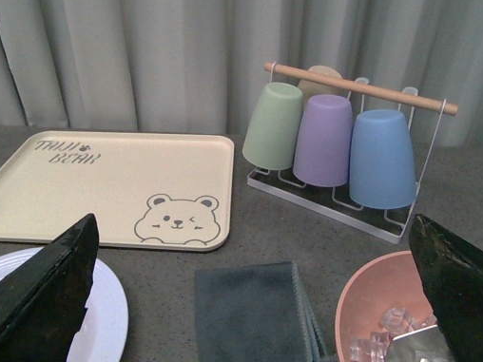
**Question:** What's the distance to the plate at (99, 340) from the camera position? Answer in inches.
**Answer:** Roughly 14.2 inches

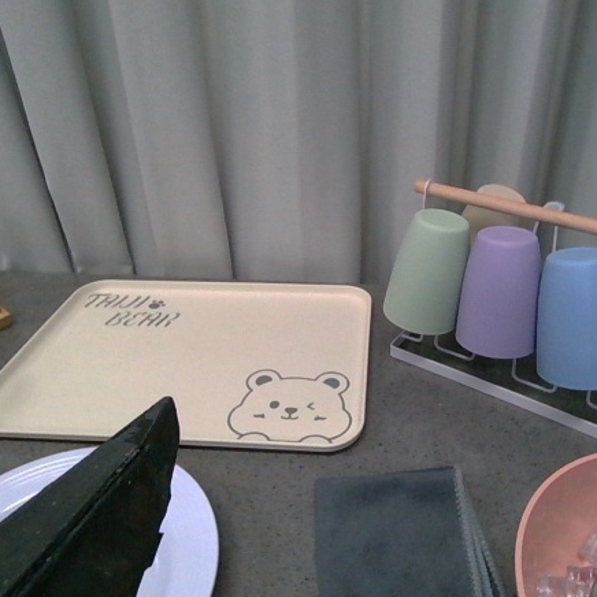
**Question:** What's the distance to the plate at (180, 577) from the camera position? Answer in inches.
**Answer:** Roughly 14.3 inches

